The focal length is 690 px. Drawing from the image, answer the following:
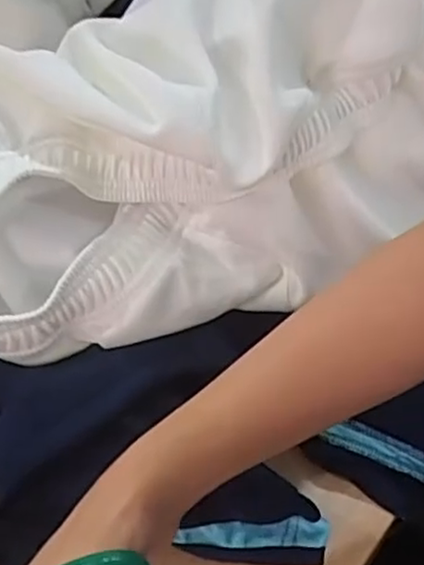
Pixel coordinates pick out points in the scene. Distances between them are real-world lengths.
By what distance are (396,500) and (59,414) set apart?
8.46 inches

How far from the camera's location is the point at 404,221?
0.424 m

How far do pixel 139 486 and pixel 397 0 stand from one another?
302mm

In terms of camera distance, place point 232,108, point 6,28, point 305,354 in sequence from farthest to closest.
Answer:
1. point 6,28
2. point 232,108
3. point 305,354

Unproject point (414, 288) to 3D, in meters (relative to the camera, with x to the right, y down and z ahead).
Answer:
(0.093, 0.003, 0.312)

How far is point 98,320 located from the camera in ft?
1.322

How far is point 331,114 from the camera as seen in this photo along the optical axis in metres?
0.416

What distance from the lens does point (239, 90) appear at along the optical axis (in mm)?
384

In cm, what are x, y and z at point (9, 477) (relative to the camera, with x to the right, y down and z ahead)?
(-10.6, 10.3, 36.0)

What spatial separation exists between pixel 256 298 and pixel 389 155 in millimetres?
120

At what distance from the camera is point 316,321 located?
31.7cm

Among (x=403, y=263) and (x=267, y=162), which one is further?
(x=267, y=162)

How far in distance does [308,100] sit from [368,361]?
160 millimetres

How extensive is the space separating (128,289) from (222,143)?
0.100 meters

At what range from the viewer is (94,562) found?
265 mm

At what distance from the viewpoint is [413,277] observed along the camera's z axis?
31.4cm

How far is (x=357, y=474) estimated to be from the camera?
16.82 inches

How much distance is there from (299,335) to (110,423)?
124mm

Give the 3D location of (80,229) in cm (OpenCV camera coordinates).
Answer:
(-8.0, -3.2, 42.3)

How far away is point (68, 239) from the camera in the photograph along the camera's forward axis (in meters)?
0.419

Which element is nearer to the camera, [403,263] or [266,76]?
[403,263]

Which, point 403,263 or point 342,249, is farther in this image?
point 342,249

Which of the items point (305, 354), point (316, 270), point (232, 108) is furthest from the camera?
point (316, 270)
